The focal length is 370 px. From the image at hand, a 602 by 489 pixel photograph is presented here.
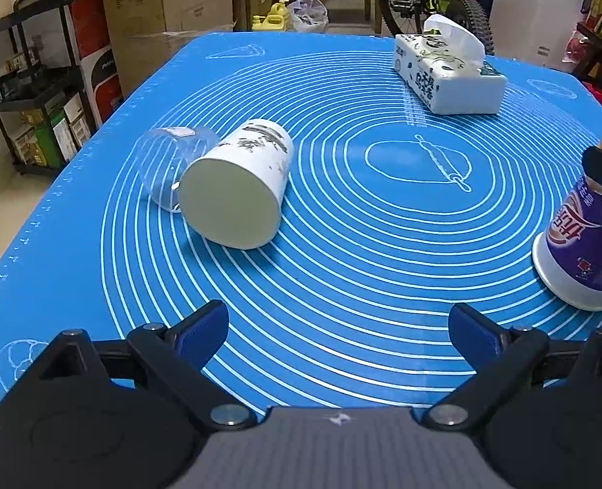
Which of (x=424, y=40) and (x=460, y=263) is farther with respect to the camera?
(x=424, y=40)

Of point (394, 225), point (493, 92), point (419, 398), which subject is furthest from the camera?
point (493, 92)

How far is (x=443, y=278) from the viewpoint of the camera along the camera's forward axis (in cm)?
22.7

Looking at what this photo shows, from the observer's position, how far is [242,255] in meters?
0.244

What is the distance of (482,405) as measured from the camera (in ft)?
0.196

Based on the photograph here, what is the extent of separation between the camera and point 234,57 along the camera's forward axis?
1.564 ft

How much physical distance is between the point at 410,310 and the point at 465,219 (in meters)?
0.097

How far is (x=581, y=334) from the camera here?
0.188m

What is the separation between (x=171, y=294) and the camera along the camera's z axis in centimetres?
22.4

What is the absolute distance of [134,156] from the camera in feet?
1.055

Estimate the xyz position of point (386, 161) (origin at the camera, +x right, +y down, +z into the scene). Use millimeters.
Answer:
(72, -71, 307)

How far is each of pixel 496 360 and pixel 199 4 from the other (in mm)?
1187

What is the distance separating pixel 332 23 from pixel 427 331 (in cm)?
217.8

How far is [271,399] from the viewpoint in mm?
181

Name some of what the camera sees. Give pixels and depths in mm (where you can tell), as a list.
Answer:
- blue mat (340, 249): 246 mm
- tissue pack (445, 70): 330 mm
- clear plastic cup (171, 155)
- white patterned cup (241, 190): 214 mm

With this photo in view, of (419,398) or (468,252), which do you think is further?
(468,252)

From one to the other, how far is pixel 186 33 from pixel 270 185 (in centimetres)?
94.2

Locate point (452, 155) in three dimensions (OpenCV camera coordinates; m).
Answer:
(0.138, -0.080, 0.313)
